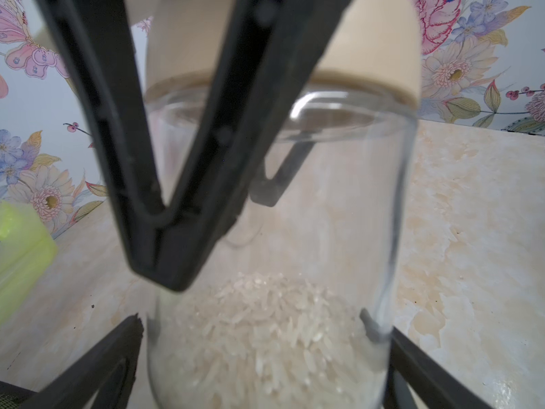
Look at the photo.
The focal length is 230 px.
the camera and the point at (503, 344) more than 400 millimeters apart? Nope.
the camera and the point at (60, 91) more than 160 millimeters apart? Yep.
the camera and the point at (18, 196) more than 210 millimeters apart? Yep.
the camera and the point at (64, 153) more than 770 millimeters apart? Nope.
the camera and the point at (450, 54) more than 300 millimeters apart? Yep.
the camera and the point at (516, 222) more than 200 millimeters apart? Yep.
